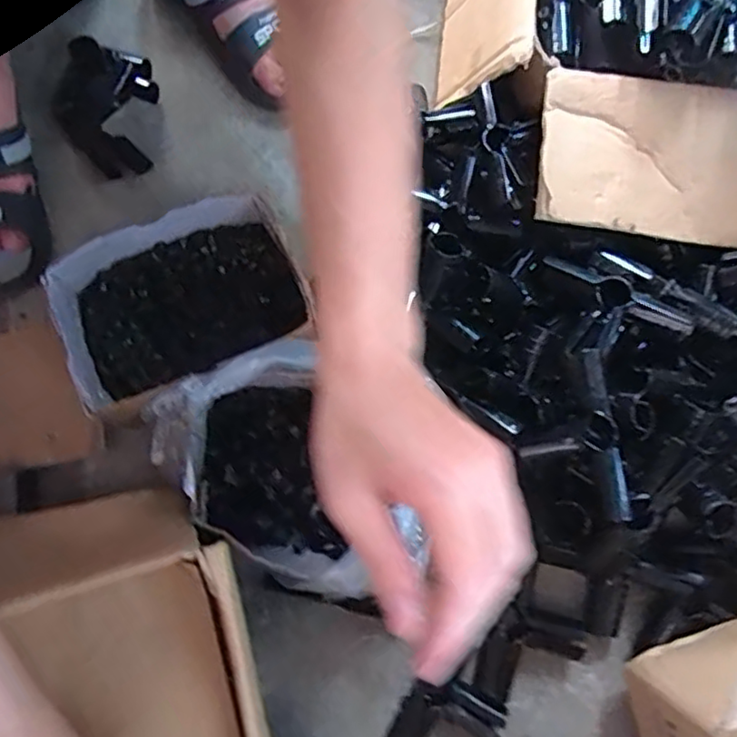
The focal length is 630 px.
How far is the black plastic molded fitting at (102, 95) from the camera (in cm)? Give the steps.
Edges: (106, 47), (107, 179)
Actual span: about 13.9 cm
Span in the image = sqrt((107 - 106)^2 + (179 - 47)^2) = 132 px
Depth = focal length * actual span / span in the image = 630 * 13.9 / 132 = 66.3 cm
